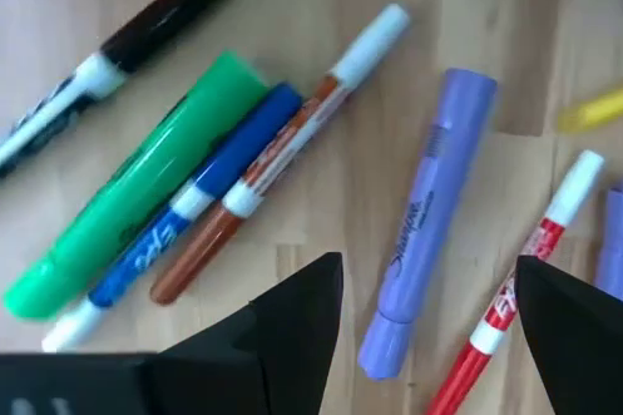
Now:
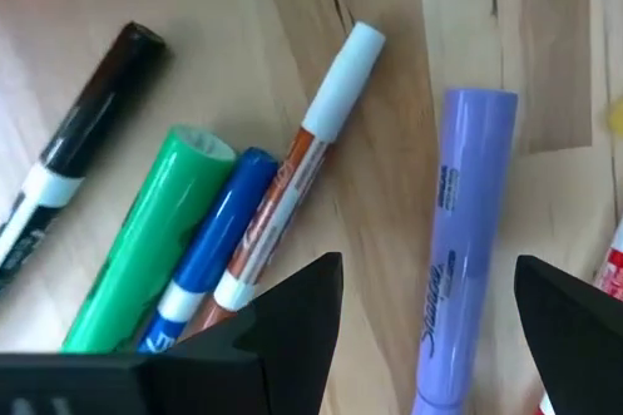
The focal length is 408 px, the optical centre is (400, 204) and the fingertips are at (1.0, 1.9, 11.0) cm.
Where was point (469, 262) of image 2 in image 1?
[441, 203]
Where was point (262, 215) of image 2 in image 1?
[283, 137]
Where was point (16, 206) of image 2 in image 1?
[62, 88]
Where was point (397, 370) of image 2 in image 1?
[361, 282]
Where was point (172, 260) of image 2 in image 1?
[195, 162]
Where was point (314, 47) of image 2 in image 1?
[352, 14]
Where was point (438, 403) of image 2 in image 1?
[393, 318]
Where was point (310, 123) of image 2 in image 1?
[337, 72]
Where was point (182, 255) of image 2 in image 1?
[203, 160]
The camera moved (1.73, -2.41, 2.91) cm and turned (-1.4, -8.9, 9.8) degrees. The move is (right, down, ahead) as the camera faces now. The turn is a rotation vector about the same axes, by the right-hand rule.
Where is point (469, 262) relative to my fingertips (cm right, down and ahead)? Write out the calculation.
Match in image 1: (441, 203)
Lens distortion: small
Without the rotation = (441, 203) rotated by (1.4, 8.9, -9.8) degrees = (505, 180)
Parallax in y = 180 − 262 = -82 px
Pixels from centre = 180 − 204 = -24 px
Depth = (focal length × move down − pixels from centre × move ahead) ÷ parallax = (408 × (-2.41) − (-24) × 2.91) ÷ (-82) = (-983.28 − (-69.84)) ÷ (-82) = -913.44 ÷ (-82) = 11.1 cm
Right of the camera = (x − centre x) × depth ÷ focal length = (469 − 400) × 11.1 ÷ 408 = 1.9 cm
Down from the camera = (y − centre y) × depth ÷ focal length = (262 − 204) × 11.1 ÷ 408 = 1.6 cm
From the fingertips = (right, down, depth) − fingertips = (1.9, 1.6, 11.1) − (1.0, 1.9, 11.0) = (0.9, -0.3, 0.1) cm
Would the fingertips close on that exact spot? yes
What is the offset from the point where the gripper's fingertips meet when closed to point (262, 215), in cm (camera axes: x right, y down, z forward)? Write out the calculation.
Match in image 1: (283, 137)
Lens distortion: small
Without the rotation = (283, 137) rotated by (1.4, 8.9, -9.8) degrees = (338, 144)
Parallax in x = 338 − 262 = 76 px
Pixels from centre = 338 − 400 = -62 px
Depth = (focal length × move right − pixels from centre × move ahead) ÷ parallax = (408 × 1.73 − (-62) × 2.91) ÷ 76 = (705.84 − (-180.42)) ÷ 76 = 886.26 ÷ 76 = 11.7 cm
Right of the camera = (x − centre x) × depth ÷ focal length = (262 − 400) × 11.7 ÷ 408 = -4.0 cm
Down from the camera = (y − centre y) × depth ÷ focal length = (215 − 204) × 11.7 ÷ 408 = 0.3 cm
From the fingertips = (right, down, depth) − fingertips = (-4.0, 0.3, 11.7) − (1.0, 1.9, 11.0) = (-5.0, -1.6, 0.7) cm
Would the fingertips close on that exact spot? maybe
